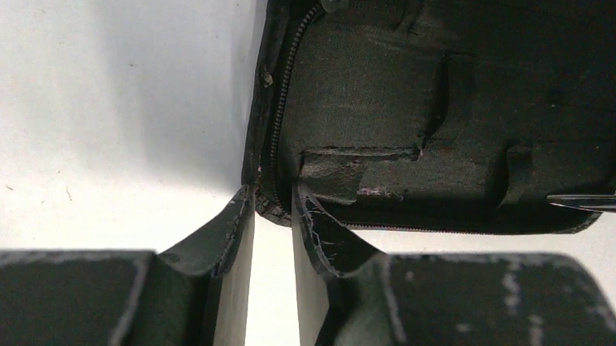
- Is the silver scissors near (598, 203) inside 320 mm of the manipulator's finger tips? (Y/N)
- Y
